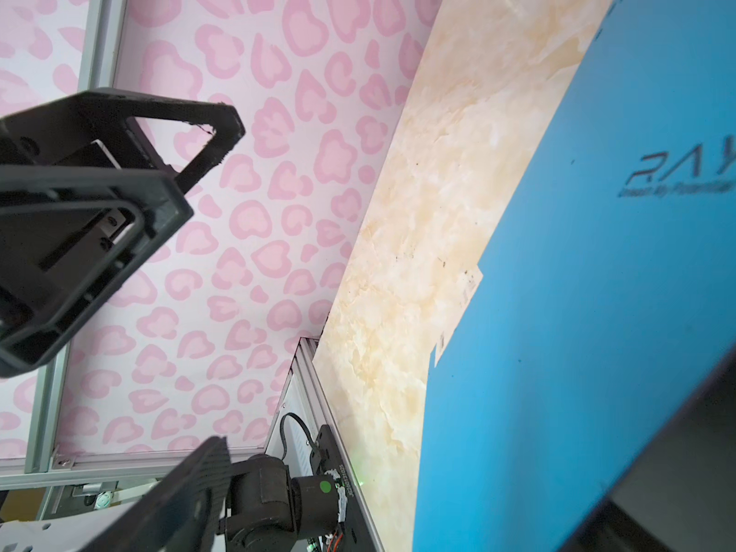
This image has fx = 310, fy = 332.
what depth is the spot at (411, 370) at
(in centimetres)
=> around 35.4 centimetres
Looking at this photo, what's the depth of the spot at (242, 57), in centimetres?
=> around 46.6 centimetres
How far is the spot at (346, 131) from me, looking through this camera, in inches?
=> around 22.0 inches
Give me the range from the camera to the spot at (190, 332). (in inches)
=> around 23.0 inches
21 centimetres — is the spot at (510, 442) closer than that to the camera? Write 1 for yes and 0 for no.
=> 1
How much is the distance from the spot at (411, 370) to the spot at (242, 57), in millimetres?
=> around 486 millimetres
